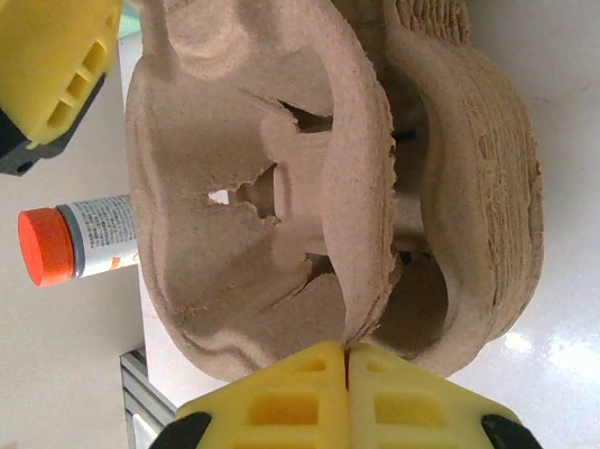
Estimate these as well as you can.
The gripper must shift which way to line up with the orange-capped bottle located at (76,242), left or right? left
The gripper must shift which way to line up with the top carrier located at (265,164), left or right? left
Vertical offset of the top carrier located at (265,164) w.r.t. gripper axis, gripper frame. 0.012 m up
How far away along the pointing direction is the orange-capped bottle located at (76,242) from the gripper fingertips? around 0.176 m
